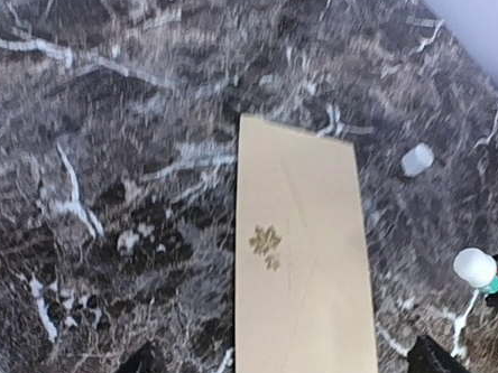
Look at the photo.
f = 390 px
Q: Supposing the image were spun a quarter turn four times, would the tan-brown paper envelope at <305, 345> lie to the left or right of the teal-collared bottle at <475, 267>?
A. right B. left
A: B. left
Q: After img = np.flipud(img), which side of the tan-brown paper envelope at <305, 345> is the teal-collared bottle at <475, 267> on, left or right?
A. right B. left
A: A. right
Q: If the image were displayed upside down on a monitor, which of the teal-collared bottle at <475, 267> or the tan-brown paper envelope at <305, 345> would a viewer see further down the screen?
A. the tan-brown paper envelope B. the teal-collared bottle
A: B. the teal-collared bottle
